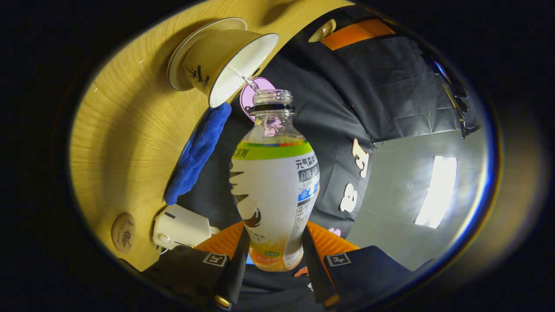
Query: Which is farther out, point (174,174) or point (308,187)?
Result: point (174,174)
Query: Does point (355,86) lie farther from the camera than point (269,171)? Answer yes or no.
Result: yes
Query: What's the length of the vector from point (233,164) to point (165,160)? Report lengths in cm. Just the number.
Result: 25.1
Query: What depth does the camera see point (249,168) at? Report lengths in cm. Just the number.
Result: 7.6
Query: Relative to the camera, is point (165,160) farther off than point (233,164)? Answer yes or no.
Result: yes
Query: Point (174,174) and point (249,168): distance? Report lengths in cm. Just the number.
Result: 37.4
